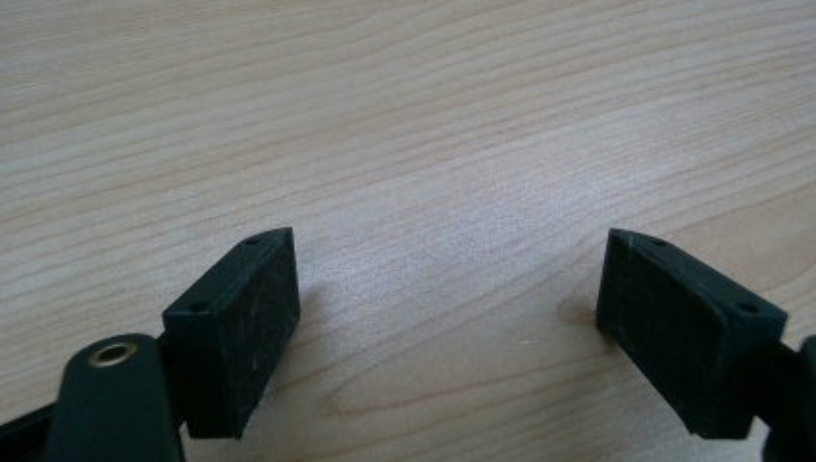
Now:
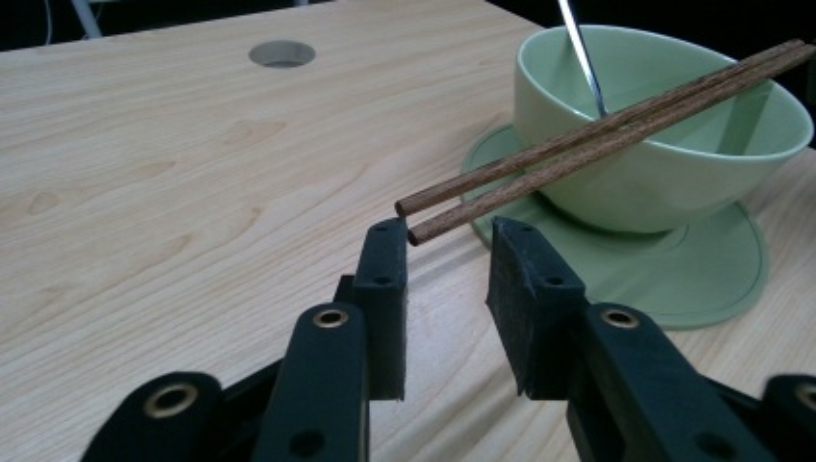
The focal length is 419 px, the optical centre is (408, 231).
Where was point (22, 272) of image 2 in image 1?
out of view
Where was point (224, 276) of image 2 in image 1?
out of view
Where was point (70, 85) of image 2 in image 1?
out of view
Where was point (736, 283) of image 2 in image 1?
out of view
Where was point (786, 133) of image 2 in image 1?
out of view
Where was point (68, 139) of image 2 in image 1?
out of view
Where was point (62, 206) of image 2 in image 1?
out of view
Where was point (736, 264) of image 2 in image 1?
out of view
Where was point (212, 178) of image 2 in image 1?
out of view
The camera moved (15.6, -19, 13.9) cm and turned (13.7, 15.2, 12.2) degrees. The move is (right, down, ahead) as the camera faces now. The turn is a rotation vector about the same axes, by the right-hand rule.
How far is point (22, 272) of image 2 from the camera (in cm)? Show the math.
Match in image 1: out of view, so can't triangulate
Depth ≈ 16.9 cm
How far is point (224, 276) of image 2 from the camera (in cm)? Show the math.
Match in image 1: out of view, so can't triangulate
Depth ≈ 17.6 cm
